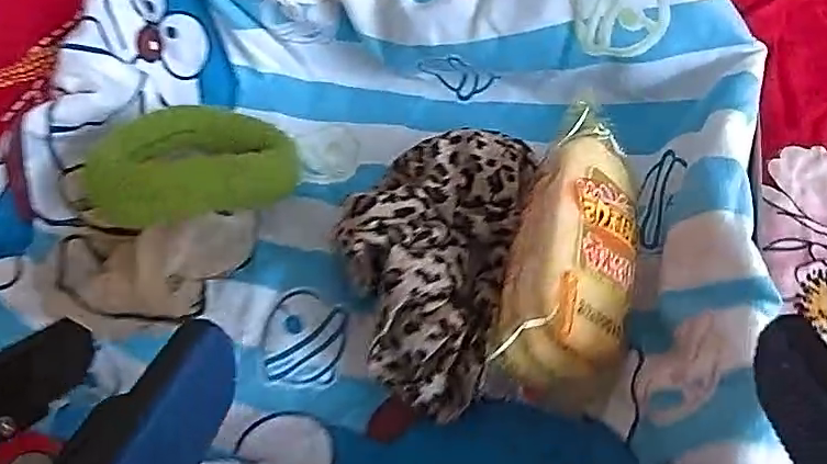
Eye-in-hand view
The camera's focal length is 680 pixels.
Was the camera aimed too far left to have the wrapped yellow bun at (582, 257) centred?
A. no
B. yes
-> B. yes
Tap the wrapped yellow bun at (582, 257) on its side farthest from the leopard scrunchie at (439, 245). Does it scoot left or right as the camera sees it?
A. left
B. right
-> A. left
